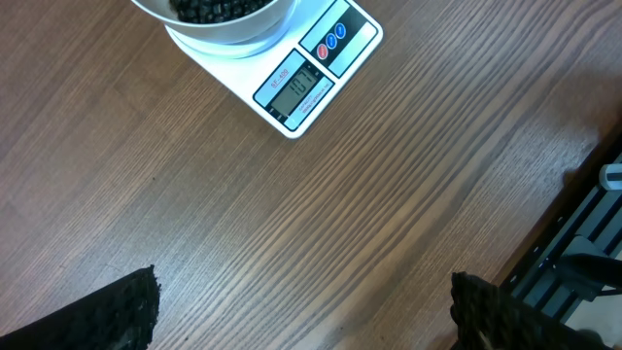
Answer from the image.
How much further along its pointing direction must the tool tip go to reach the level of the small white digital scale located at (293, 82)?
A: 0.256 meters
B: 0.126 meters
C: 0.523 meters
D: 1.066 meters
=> A
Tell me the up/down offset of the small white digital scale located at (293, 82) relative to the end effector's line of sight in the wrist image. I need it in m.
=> Up 0.017 meters
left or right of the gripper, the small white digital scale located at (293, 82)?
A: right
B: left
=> B
